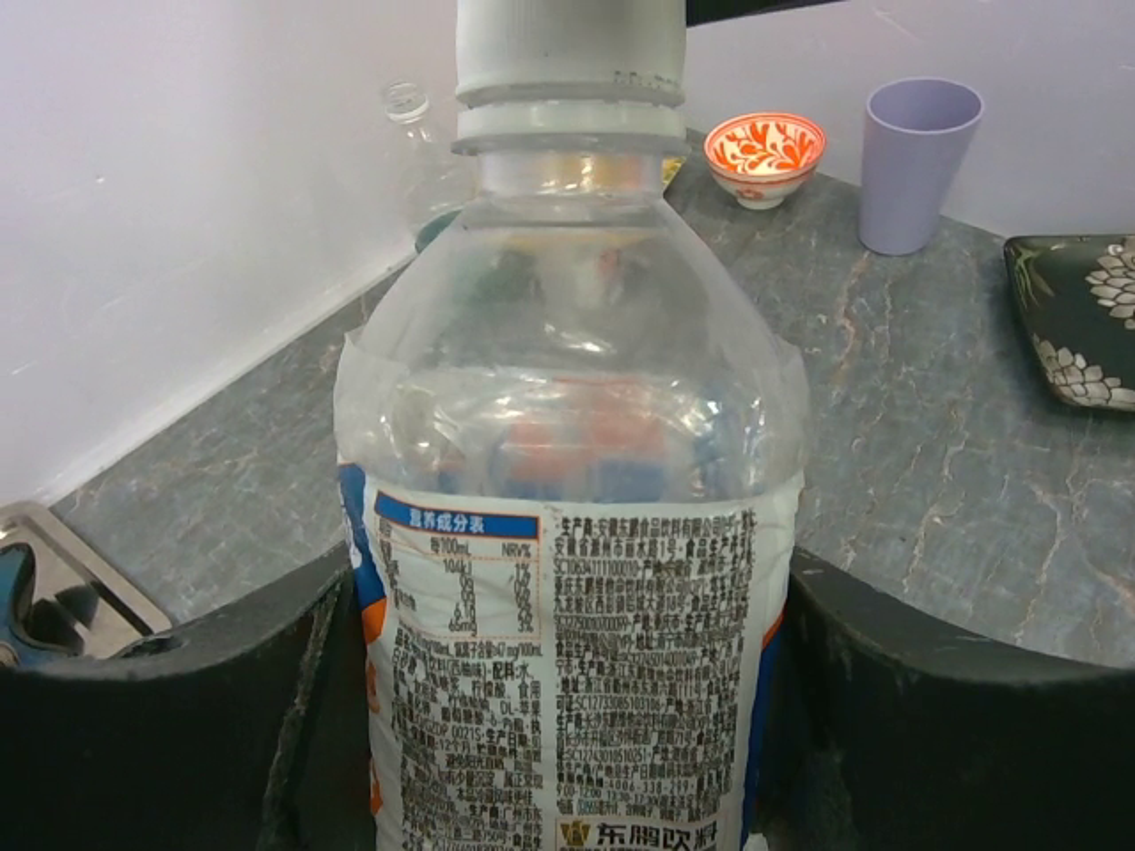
[INFO] the lilac cup width estimate: 3.0 in
[INFO] range the white cap at [545, 66] to the lilac cup at [924, 119]: 24.4 in
[INFO] deeper of the red-patterned bowl and the white cap at [545, 66]: The red-patterned bowl
